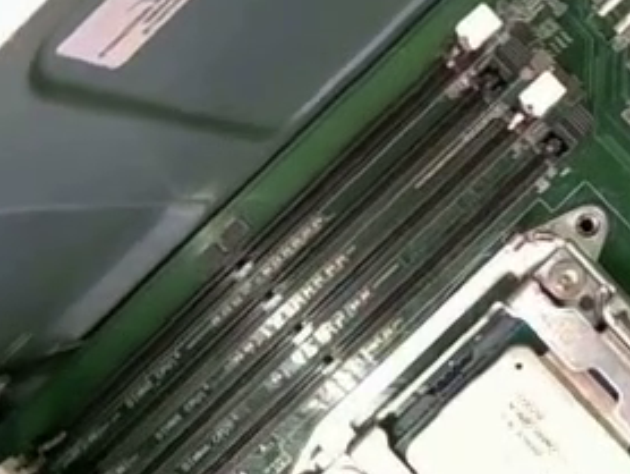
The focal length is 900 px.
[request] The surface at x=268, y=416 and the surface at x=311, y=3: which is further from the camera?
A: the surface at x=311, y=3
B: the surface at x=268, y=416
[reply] B
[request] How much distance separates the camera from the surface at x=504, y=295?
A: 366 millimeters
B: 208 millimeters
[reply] B
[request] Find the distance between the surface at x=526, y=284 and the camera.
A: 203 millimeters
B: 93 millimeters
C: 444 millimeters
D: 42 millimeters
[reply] A
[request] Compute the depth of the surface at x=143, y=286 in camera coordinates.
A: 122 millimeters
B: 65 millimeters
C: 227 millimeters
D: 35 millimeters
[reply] C
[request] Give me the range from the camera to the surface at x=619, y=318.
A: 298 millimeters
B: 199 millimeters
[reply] B
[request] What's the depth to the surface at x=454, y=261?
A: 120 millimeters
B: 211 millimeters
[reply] B
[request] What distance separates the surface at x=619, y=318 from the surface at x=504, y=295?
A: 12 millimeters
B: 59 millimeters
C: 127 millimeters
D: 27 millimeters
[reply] D
